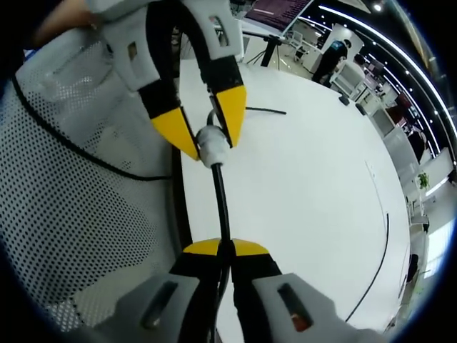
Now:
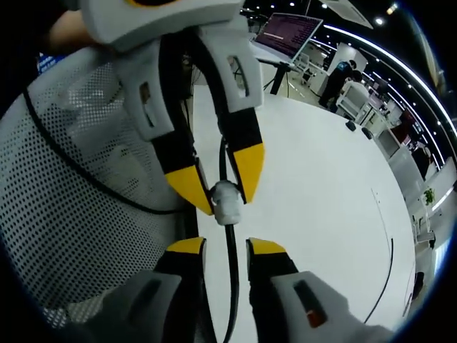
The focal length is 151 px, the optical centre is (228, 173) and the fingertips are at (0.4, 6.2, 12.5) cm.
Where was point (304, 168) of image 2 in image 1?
[295, 136]
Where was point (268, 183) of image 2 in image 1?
[256, 152]
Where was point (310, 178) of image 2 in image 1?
[302, 146]
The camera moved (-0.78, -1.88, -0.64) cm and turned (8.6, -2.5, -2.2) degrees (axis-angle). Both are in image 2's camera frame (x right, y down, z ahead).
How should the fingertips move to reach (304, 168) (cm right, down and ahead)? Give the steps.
In image 1: (295, 136)
Lens distortion: small
With the camera's turn undone = (295, 136) rotated by (-8.6, 2.5, 2.2) degrees = (302, 162)
Parallax in y = 162 − 168 = -6 px, too small to triangulate
Depth by eye ≈ 31.8 cm
Right of the camera ≈ 17.6 cm
Down from the camera ≈ -1.2 cm
From the fingertips = (right, down, depth) − fingertips = (17.6, -1.2, 31.8) − (0.4, 6.2, 12.5) = (17.2, -7.4, 19.3) cm
Between the fingers? no
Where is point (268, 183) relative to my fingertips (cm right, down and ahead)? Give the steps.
In image 1: (256, 152)
Lens distortion: small
With the camera's turn undone = (256, 152) rotated by (-8.6, 2.5, 2.2) degrees = (263, 176)
Parallax in y = 176 − 183 = -7 px, too small to triangulate
Depth by eye ≈ 27.3 cm
Right of the camera ≈ 7.4 cm
Down from the camera ≈ 1.8 cm
From the fingertips = (right, down, depth) − fingertips = (7.4, 1.8, 27.3) − (0.4, 6.2, 12.5) = (7.0, -4.4, 14.8) cm
Between the fingers? no
